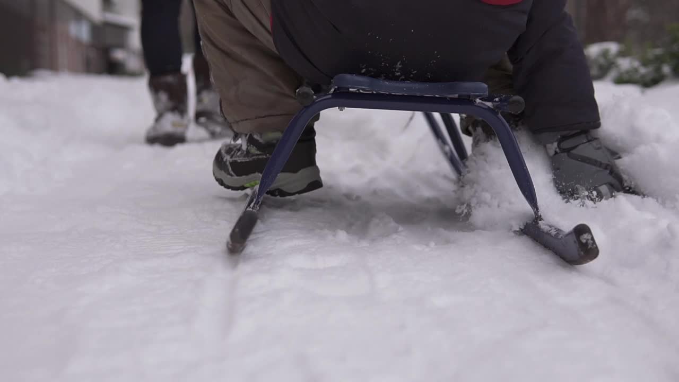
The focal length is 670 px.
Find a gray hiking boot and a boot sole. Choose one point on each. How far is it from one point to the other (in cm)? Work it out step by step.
Gray hiking boot: at (256, 157), depth ≈ 97.1 cm
Boot sole: at (279, 184), depth ≈ 95.6 cm
Offset in the image plane ≈ 5.2 cm
Depth offset = 97.1 - 95.6 = 1.5 cm
Total distance = sqrt(offset in the image plane^2 + depth offset^2) = sqrt(5.2^2 + 1.5^2) = 5.4 cm
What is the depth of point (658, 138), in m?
0.923
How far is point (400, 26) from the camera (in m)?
0.787
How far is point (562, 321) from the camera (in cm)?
66.1
